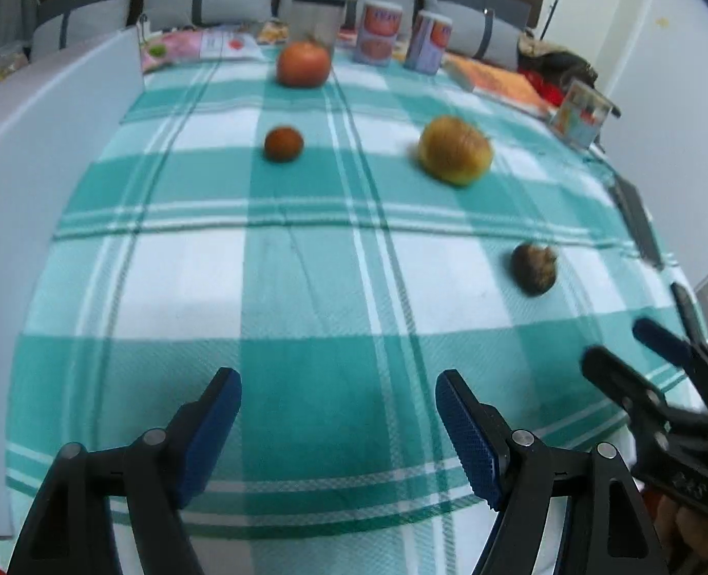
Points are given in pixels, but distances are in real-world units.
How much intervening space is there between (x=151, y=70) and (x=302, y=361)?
1.649ft

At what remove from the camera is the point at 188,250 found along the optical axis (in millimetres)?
176

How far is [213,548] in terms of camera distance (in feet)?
0.306

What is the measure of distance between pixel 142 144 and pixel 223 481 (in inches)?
11.36

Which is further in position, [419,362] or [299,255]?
[299,255]

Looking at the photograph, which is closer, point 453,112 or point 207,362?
point 207,362

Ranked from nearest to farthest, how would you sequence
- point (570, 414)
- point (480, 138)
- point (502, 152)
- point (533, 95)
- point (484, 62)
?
point (570, 414) → point (480, 138) → point (502, 152) → point (533, 95) → point (484, 62)

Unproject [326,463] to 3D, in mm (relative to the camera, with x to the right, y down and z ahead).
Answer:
(-12, 80, 128)

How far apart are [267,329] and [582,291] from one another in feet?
0.853

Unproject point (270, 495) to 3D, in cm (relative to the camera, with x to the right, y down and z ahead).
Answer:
(-3.6, 9.2, 11.5)

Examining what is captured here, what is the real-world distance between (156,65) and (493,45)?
136.4 centimetres

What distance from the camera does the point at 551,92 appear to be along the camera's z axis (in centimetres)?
95.0

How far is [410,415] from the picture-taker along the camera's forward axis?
148 millimetres

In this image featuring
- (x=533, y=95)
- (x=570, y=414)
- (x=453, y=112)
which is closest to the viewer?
(x=570, y=414)

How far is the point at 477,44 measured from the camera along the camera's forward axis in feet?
3.301

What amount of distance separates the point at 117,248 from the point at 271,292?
113mm

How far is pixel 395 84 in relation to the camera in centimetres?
39.6

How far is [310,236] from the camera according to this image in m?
0.198

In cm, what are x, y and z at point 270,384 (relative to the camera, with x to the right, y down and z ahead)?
(-4.0, 4.7, 14.4)

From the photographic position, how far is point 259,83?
0.325 metres

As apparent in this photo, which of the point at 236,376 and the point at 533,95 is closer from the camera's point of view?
the point at 236,376

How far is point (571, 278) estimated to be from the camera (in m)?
0.236

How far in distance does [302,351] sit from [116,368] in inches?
4.02
